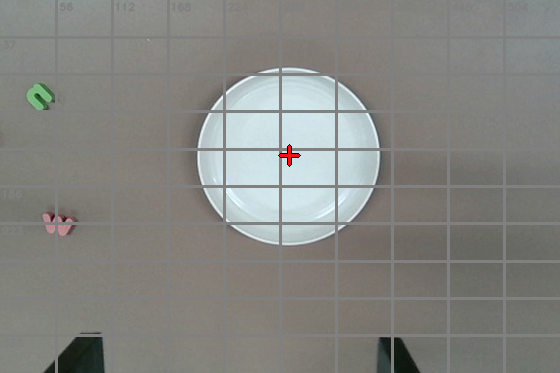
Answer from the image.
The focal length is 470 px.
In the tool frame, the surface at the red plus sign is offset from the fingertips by 3.1 centimetres to the right, 4.2 centimetres up and 37.1 centimetres forward.
